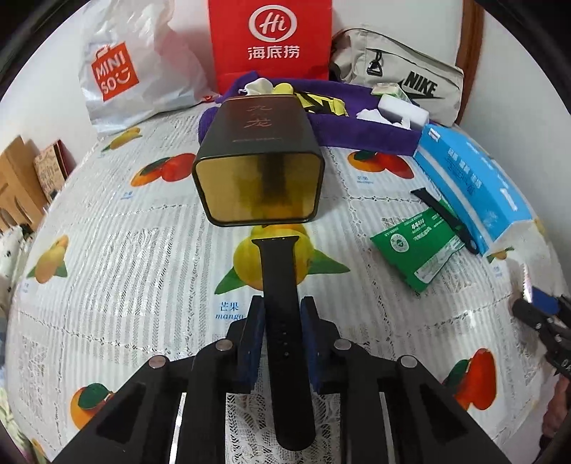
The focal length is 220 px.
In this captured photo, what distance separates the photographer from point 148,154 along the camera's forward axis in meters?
0.23

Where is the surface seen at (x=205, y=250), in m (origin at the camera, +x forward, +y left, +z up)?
(0.149, 0.054, -0.002)

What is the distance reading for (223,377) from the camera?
0.07 metres

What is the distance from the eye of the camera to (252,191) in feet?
0.45

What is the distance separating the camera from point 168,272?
0.14 metres

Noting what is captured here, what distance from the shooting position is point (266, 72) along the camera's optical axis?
32.2cm

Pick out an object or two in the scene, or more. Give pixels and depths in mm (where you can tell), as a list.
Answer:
- black watch strap (278, 271): 138 mm
- fruit-print tablecloth (106, 250): 147 mm
- purple towel (357, 125): 208 mm
- red bag (271, 39)
- white bag (121, 75)
- green packet (417, 243): 151 mm

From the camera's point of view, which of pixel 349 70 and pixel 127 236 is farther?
pixel 349 70

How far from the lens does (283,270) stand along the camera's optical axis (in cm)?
13.8

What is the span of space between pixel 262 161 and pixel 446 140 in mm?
209

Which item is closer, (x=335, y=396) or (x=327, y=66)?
(x=335, y=396)

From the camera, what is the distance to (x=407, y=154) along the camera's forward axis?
23.2 centimetres

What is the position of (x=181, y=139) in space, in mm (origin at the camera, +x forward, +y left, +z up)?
(247, 135, 147)

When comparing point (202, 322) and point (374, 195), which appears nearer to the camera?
point (202, 322)

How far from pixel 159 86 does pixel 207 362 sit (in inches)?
15.69

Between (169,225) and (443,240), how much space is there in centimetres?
23.4

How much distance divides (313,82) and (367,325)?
1.330ft

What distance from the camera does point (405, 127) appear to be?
0.24 metres
